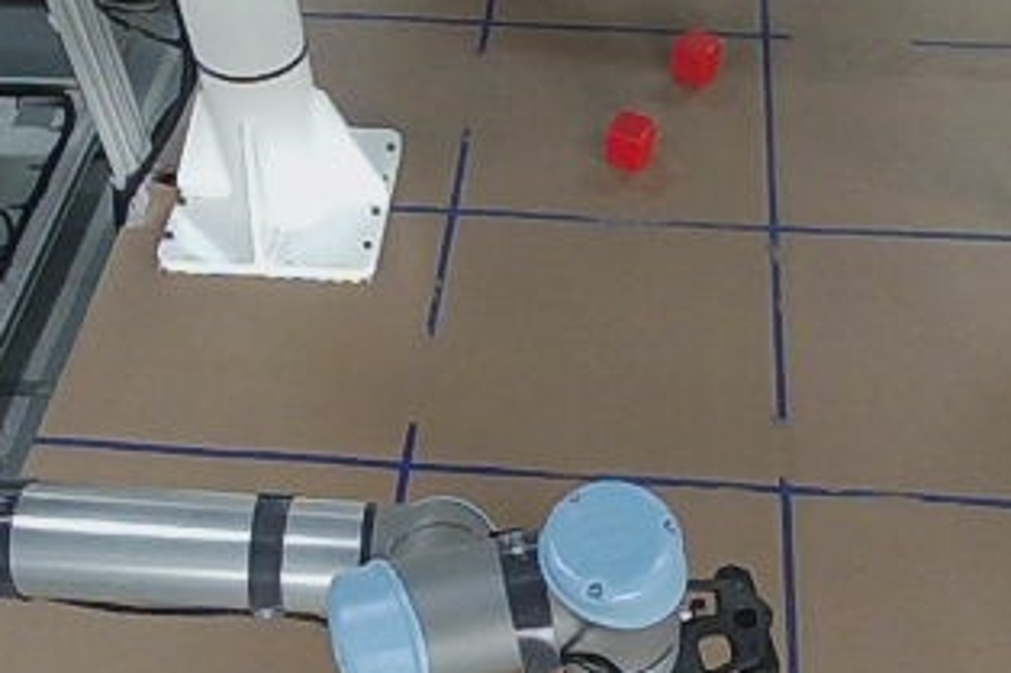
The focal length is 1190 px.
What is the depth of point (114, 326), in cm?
136.4
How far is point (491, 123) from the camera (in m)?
1.580
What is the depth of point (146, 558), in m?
0.732
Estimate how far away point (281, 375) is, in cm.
133.2
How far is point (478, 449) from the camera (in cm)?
126.7
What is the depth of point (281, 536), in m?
0.741
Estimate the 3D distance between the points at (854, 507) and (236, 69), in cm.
79.8
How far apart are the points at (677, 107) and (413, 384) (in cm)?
59.3
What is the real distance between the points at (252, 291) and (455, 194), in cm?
28.7
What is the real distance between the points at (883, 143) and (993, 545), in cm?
63.5
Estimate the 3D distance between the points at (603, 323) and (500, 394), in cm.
16.0
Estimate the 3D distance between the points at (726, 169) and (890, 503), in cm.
54.5
